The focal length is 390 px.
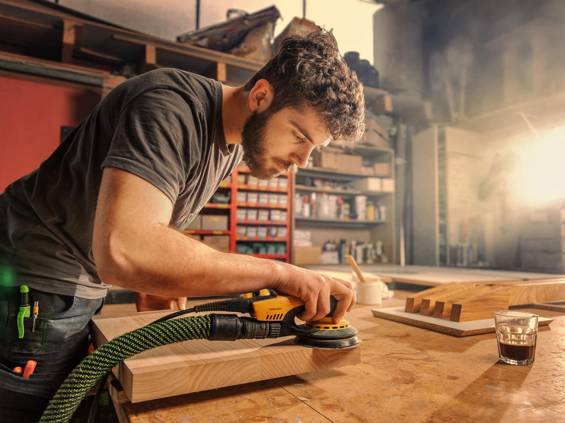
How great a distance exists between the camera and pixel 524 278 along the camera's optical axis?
107 inches

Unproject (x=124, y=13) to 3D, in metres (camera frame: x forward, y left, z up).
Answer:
(3.54, 1.43, 1.80)

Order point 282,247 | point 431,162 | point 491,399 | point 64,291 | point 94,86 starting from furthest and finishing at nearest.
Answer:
point 431,162, point 282,247, point 94,86, point 64,291, point 491,399

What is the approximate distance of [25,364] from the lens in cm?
94

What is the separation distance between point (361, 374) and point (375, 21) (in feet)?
17.1

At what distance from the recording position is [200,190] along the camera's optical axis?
1.13m

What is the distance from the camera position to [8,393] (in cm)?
92

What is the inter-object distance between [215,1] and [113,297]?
10.5 feet

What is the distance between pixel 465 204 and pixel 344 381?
190 inches

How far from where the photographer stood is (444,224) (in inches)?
189

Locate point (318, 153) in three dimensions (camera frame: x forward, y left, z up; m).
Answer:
(4.47, -0.42, 0.68)

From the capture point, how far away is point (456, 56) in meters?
4.89

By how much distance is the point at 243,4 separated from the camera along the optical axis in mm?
4120

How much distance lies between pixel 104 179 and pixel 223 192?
10.5 ft

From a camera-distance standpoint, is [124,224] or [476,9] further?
[476,9]

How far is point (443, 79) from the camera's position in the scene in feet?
16.2

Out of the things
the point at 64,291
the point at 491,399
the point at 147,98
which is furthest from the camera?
the point at 64,291

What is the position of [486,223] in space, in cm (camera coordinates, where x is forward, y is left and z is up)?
(483, -258, -16)

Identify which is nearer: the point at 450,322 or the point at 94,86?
the point at 450,322

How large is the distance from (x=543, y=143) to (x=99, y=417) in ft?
16.2

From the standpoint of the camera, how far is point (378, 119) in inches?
197

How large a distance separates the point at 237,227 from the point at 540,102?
139 inches

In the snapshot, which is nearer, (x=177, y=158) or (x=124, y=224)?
(x=124, y=224)
